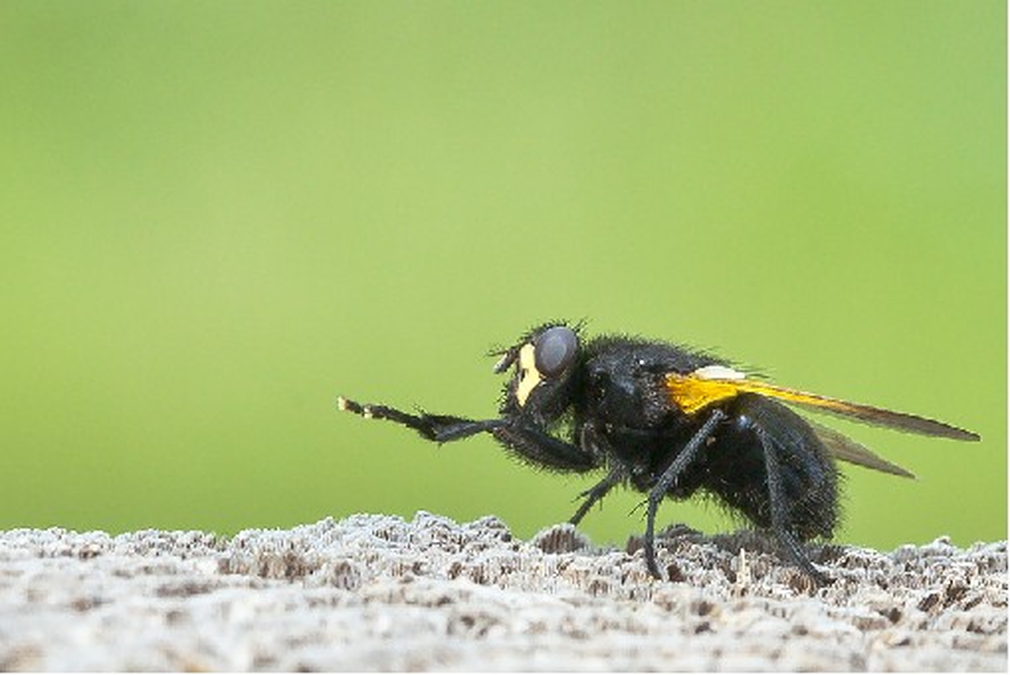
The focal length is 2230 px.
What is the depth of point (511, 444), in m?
0.086
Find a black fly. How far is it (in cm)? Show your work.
Pixel: (672, 430)
Edge pixels: (339, 400), (975, 436)
Apparent size = √((975 - 339)² + (436 - 400)²) = 637 px
Actual size ≈ 2.5 cm
Depth = focal length × actual size / apparent size = 2230 × 2.5 / 637 = 8.8 cm
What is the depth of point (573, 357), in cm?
8.6
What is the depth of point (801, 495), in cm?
8.4
